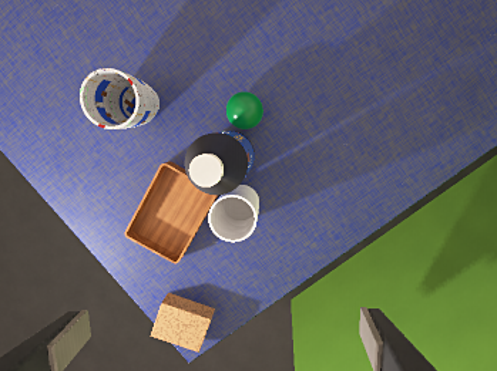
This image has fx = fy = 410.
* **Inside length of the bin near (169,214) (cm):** 11.1
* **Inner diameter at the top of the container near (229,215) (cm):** 5.2
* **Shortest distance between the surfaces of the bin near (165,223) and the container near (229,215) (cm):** 0.6
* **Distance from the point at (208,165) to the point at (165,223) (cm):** 23.8
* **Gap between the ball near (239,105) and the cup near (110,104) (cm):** 8.9
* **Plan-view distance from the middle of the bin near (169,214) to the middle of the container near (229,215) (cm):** 9.3
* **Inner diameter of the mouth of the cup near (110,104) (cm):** 5.9
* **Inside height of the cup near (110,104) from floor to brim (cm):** 9.9
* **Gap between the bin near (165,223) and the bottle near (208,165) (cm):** 1.7
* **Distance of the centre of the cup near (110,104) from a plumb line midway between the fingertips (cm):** 19.2
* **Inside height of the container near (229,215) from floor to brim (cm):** 9.2
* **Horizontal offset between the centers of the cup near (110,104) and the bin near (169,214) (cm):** 15.2
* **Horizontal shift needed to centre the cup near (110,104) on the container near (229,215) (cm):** 18.9
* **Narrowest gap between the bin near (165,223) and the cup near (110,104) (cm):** 5.5
